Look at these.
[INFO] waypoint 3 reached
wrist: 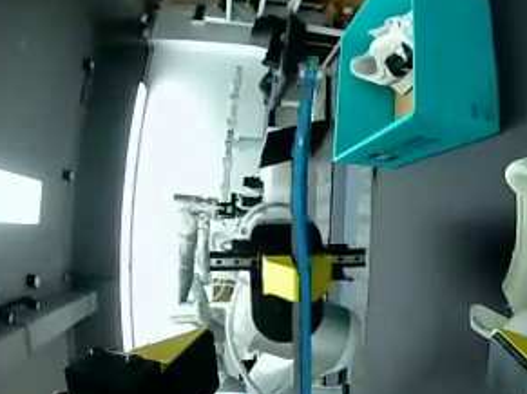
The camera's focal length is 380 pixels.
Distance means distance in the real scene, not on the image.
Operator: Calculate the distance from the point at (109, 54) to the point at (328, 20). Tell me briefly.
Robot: 3.05 m
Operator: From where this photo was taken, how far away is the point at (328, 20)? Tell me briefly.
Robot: It's 3.83 m away.
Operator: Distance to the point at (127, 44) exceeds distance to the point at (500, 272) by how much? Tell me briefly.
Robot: My estimate is 4.42 m.
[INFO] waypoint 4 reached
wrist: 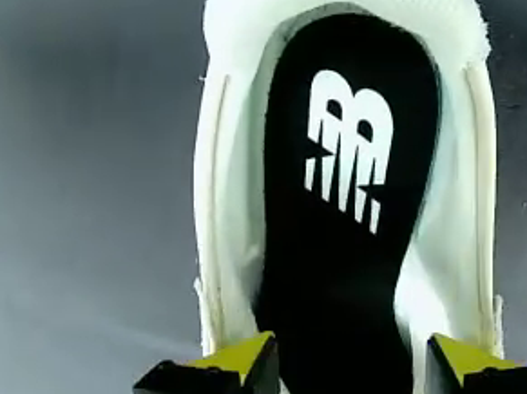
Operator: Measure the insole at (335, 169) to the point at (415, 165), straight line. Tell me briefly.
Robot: 0.03 m
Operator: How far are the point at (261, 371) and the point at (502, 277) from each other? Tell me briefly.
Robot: Roughly 0.15 m in a straight line.
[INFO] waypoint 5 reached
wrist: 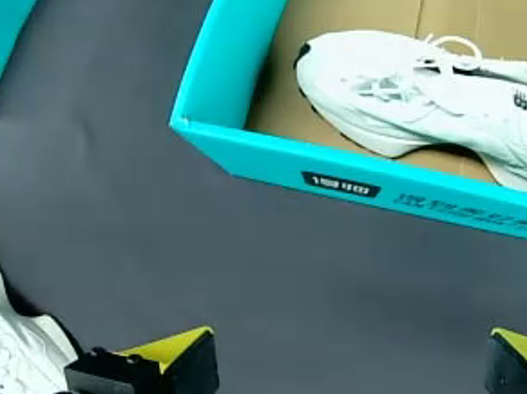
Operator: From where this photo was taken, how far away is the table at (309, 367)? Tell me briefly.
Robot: I'd estimate 0.33 m.
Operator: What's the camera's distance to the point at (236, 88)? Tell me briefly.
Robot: Approximately 0.31 m.
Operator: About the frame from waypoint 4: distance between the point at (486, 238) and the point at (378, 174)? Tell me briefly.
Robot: Looks like 0.05 m.
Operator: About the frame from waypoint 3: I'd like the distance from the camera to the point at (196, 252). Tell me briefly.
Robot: About 1.75 m.
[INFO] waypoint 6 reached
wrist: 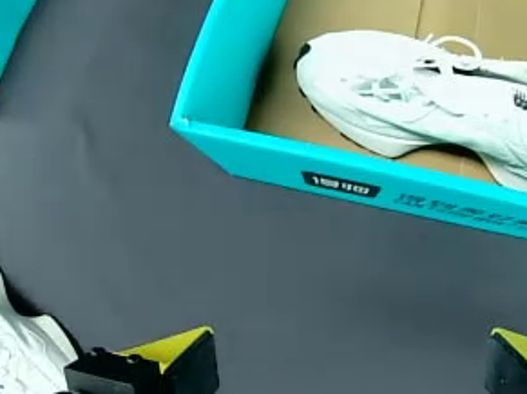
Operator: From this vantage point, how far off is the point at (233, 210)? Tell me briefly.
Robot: 0.36 m, roughly.
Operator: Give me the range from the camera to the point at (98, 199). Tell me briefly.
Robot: I'd estimate 0.39 m.
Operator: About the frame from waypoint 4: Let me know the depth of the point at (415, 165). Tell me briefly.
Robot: Around 0.12 m.
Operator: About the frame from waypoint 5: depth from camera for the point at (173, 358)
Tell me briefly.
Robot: Somewhere near 0.09 m.
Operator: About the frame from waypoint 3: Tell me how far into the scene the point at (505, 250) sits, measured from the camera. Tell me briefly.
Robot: I'd estimate 0.41 m.
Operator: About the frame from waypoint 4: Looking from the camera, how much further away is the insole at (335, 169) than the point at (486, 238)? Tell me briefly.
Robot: Roughly 0.04 m.
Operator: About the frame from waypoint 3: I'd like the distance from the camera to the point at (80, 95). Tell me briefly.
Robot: Close to 4.64 m.
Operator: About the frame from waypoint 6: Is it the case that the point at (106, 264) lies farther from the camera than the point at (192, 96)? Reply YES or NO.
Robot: YES.
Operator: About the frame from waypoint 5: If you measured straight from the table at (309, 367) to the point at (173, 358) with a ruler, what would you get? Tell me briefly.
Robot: 0.28 m or so.
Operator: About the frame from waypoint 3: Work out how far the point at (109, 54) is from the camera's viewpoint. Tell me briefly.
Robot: 4.80 m, roughly.
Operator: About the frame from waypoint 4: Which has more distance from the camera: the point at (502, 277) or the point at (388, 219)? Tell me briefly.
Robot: It would be the point at (502, 277).
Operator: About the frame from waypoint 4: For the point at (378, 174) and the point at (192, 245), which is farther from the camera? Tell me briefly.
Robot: The point at (192, 245) is further.
